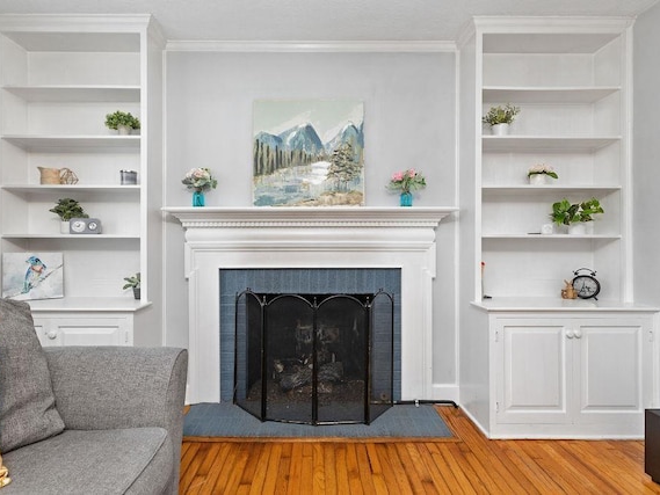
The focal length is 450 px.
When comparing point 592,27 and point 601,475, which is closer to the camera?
point 601,475

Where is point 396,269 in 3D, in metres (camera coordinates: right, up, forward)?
(0.47, -0.16, 3.21)

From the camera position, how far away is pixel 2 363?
4.75 ft

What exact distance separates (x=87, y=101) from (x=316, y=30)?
1691mm

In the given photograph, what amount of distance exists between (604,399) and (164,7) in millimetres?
3547

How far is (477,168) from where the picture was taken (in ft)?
9.50

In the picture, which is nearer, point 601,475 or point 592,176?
point 601,475

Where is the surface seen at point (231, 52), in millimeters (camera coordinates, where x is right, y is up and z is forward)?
(-706, 1398, 3239)

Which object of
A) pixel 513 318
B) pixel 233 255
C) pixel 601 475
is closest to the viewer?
pixel 601 475

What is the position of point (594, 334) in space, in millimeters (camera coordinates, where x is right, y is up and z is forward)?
(1563, -514, 2624)

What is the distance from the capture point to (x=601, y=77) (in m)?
3.11

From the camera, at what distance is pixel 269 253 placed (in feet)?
10.4

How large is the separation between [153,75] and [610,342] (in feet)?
11.0

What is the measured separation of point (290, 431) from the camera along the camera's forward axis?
270 cm

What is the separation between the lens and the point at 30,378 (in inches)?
59.1

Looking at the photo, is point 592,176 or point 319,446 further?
point 592,176

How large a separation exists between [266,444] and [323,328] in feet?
2.50

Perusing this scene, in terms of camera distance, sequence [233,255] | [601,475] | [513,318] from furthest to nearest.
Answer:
[233,255] → [513,318] → [601,475]

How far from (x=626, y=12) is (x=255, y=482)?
3483mm

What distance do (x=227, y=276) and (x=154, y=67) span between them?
1.50m

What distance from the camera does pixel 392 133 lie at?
10.6 feet

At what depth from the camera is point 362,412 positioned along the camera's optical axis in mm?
2844

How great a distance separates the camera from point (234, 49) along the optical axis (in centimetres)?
322
